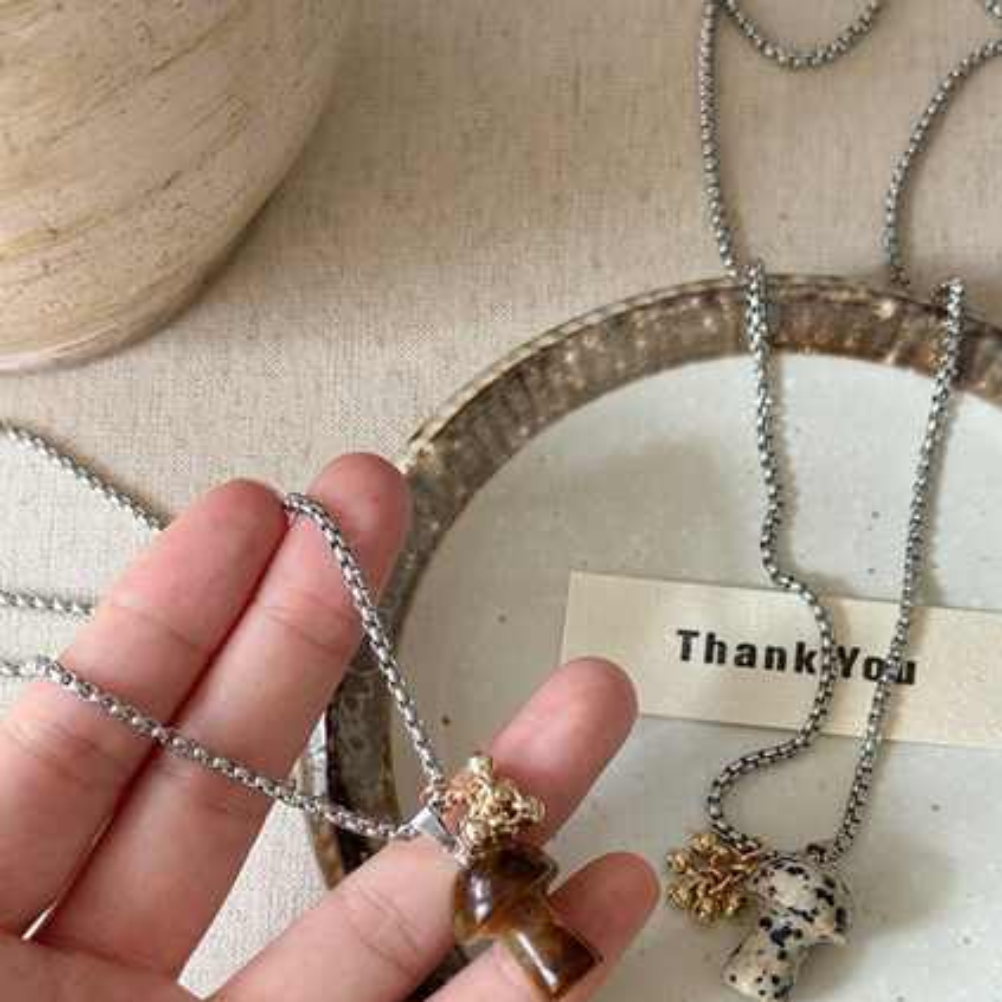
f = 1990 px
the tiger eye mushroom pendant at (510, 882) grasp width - 15 millimeters
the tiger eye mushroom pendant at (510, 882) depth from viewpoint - 256 millimeters
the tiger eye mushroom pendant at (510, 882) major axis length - 33 millimeters
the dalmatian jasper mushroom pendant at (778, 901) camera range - 282 millimeters
